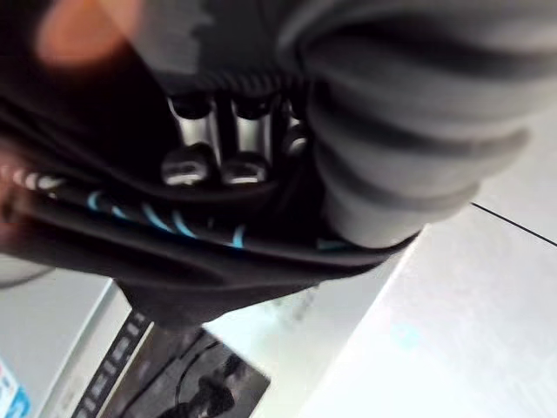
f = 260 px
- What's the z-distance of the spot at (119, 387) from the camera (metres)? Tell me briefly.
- The camera is separated from the spot at (119, 387) by 0.143 m.
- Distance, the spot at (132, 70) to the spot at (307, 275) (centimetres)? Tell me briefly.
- The spot at (132, 70) and the spot at (307, 275) are 9.2 cm apart.
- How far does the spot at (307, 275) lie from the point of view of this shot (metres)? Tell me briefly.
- Seen from the camera, the spot at (307, 275) lies at a depth of 0.089 m.
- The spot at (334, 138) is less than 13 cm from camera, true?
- yes
